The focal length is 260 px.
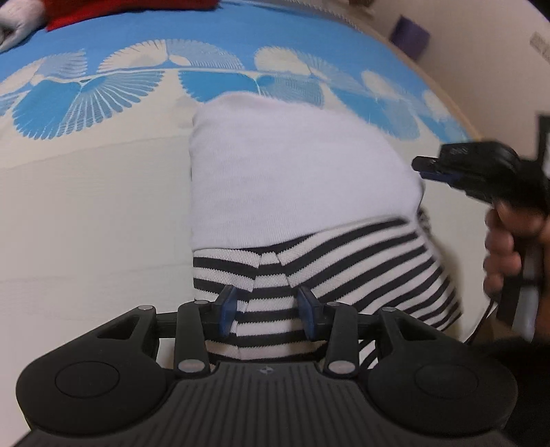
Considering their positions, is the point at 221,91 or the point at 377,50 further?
the point at 377,50

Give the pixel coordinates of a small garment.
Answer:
(295, 185)

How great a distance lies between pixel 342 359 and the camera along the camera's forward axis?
6.4 centimetres

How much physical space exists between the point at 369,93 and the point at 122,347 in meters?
0.664

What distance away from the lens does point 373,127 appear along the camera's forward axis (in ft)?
1.451

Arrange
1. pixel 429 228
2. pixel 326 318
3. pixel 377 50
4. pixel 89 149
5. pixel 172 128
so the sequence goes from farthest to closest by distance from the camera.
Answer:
pixel 377 50 > pixel 429 228 > pixel 172 128 > pixel 89 149 > pixel 326 318

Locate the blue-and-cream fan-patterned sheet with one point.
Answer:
(86, 192)

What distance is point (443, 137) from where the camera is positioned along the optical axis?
567 mm

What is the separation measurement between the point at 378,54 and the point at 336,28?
222 mm

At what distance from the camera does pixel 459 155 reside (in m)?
0.177

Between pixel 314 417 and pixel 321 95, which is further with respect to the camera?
pixel 321 95

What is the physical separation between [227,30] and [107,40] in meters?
0.308

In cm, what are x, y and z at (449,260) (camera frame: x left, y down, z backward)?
(-28.8, 5.0, -33.1)

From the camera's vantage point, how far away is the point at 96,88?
294 millimetres

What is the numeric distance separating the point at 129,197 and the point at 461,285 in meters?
0.473

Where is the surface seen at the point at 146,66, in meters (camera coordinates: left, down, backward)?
(0.219, -0.291, -0.352)

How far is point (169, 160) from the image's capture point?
10.48 inches

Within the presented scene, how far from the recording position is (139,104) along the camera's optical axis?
30.2 centimetres

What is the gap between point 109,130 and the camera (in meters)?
0.263
